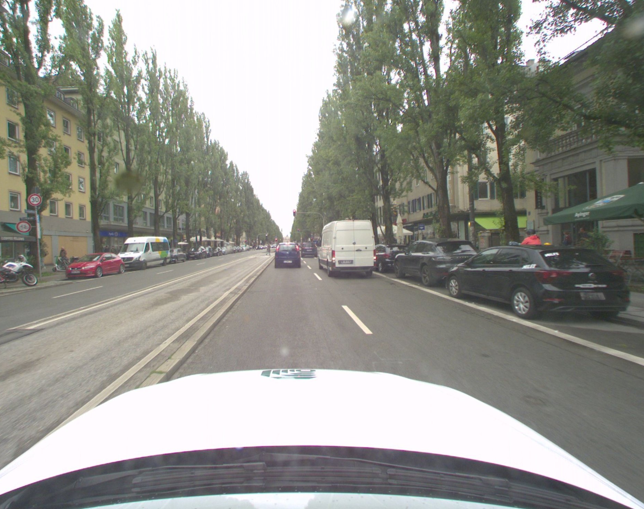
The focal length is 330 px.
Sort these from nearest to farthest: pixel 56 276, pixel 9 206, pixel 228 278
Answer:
pixel 228 278
pixel 56 276
pixel 9 206

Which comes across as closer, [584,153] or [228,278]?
[228,278]

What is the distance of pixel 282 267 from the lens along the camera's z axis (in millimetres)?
21136

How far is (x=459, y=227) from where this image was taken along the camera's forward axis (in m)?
32.7

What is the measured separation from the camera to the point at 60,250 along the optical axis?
29735mm

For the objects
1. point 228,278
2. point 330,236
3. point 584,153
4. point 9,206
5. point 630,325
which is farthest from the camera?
point 9,206

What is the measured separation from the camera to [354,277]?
14.9 metres

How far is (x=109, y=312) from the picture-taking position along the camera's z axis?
6.90 metres

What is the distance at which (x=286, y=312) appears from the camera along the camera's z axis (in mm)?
7431

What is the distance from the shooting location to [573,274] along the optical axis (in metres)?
6.62

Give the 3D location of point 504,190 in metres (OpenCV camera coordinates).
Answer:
(7.84, -2.77, 15.54)

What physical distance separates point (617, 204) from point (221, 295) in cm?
1140

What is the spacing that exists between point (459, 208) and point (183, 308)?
30854mm

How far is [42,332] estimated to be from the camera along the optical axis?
210 inches

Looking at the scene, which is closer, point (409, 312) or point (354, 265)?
point (409, 312)

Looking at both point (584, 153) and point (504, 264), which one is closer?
point (504, 264)

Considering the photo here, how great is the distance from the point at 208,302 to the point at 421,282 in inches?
317

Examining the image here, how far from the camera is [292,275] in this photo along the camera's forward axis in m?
15.9

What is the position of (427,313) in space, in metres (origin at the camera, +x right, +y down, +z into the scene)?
(2.20, 1.23, 7.52)

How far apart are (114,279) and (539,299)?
18.2m

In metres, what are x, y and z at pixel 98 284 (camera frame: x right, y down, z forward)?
(-10.36, 1.40, 14.36)

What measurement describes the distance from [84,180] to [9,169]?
376 inches

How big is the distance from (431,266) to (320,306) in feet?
16.9
